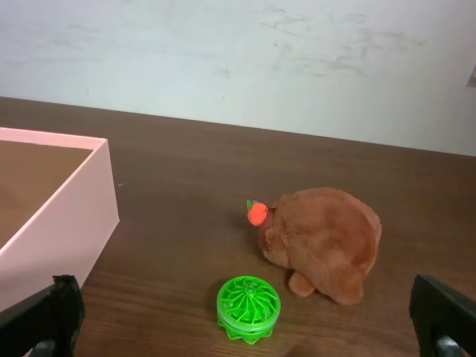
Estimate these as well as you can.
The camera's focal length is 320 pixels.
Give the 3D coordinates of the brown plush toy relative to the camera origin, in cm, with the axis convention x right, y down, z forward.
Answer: 7.0, 4.2, 27.7
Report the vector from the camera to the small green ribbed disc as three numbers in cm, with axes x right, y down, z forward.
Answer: 0.8, 9.9, 25.6
